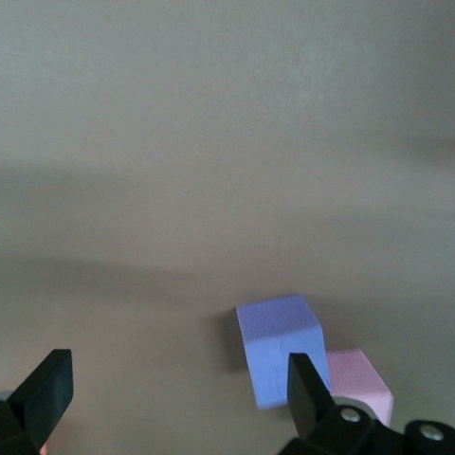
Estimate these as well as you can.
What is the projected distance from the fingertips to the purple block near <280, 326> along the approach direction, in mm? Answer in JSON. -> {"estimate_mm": 110}
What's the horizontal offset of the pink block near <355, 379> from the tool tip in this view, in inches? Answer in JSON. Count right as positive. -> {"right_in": 5.4}
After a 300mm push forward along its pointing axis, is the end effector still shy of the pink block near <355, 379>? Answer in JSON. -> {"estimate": false}
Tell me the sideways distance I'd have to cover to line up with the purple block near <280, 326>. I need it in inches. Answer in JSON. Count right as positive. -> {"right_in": 2.7}
